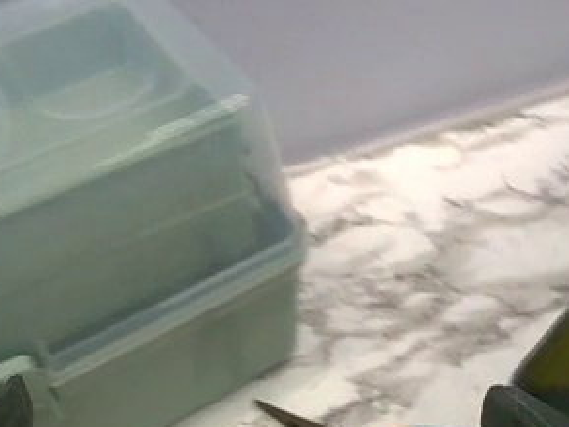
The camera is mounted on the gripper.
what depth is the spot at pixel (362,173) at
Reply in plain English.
Somewhere near 25.9 in.

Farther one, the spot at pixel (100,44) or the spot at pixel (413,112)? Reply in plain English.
I'd go with the spot at pixel (413,112).

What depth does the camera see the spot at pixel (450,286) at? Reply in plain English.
The camera is 21.8 in from the spot at pixel (450,286).

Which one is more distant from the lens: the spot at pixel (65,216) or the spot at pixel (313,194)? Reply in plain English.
Probably the spot at pixel (313,194).

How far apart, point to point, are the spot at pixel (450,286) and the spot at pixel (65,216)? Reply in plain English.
approx 11.7 in

